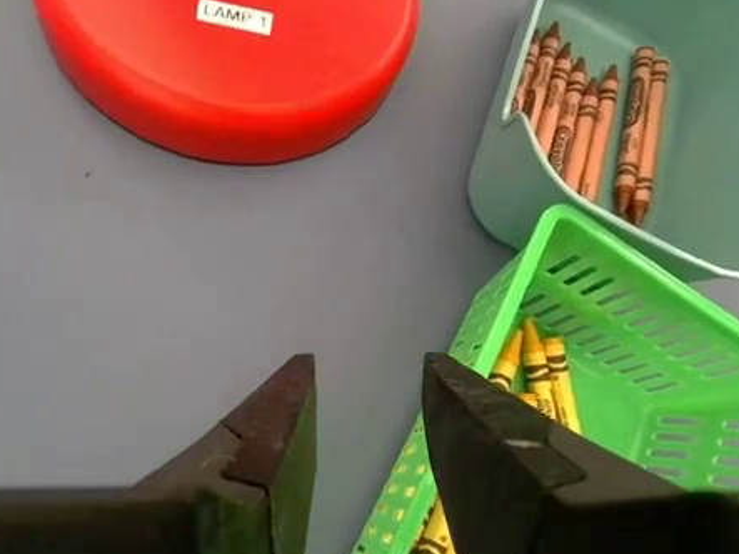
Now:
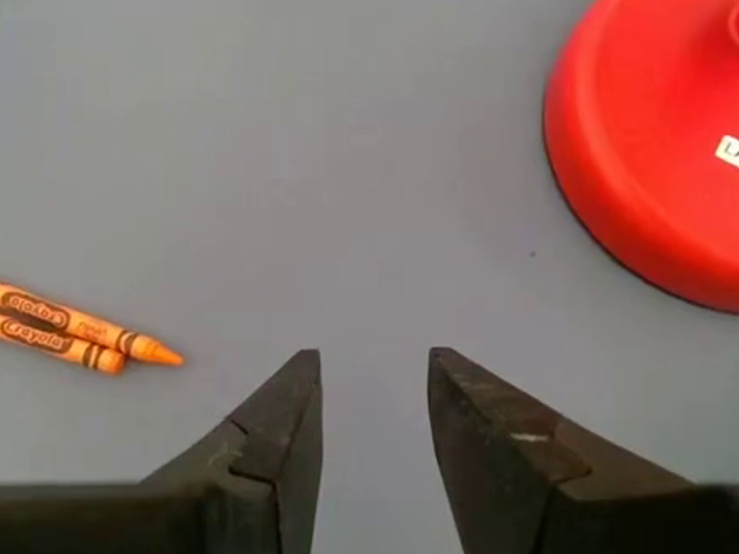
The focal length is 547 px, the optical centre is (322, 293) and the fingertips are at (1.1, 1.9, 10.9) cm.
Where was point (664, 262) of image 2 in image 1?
[207, 137]
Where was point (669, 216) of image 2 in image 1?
[186, 90]
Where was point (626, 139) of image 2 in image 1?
[117, 25]
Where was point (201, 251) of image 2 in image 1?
out of view
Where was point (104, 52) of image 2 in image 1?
out of view
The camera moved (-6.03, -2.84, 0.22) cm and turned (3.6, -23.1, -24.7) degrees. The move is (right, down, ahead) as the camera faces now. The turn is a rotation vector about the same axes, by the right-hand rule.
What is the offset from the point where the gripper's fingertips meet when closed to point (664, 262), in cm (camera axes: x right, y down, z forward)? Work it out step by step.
Match in image 1: (207, 137)
Lens distortion: small
Corrected for the turn = (207, 137) rotated by (-3.6, 23.1, 24.7) degrees = (493, 184)
Parallax in x = 493 − 664 = -171 px
Pixels from centre = 493 − 322 = 171 px
Depth = (focal length × move right − pixels from centre × move ahead) ÷ parallax = (547 × (-6.03) − 171 × 0.22) ÷ (-171) = (-3298.41 − 37.62) ÷ (-171) = -3336.03 ÷ (-171) = 19.5 cm
Right of the camera = (x − centre x) × depth ÷ focal length = (664 − 322) × 19.5 ÷ 547 = 12.2 cm
Down from the camera = (y − centre y) × depth ÷ focal length = (262 − 293) × 19.5 ÷ 547 = -1.1 cm
From the fingertips = (right, down, depth) − fingertips = (12.2, -1.1, 19.5) − (1.1, 1.9, 10.9) = (11.1, -3.0, 8.6) cm
If I closed now, would that point be between the fingertips? no
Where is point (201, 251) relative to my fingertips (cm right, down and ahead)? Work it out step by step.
Match in image 1: out of view, so can't triangulate
Depth ≈ 21.0 cm
Right of the camera = (x − centre x) × depth ÷ focal length = (201 − 322) × 21.0 ÷ 547 = -4.6 cm
Down from the camera = (y − centre y) × depth ÷ focal length = (251 − 293) × 21.0 ÷ 547 = -1.6 cm
From the fingertips = (right, down, depth) − fingertips = (-4.6, -1.6, 21.0) − (1.1, 1.9, 10.9) = (-5.7, -3.5, 10.1) cm
If I closed now, would that point be between the fingertips? no
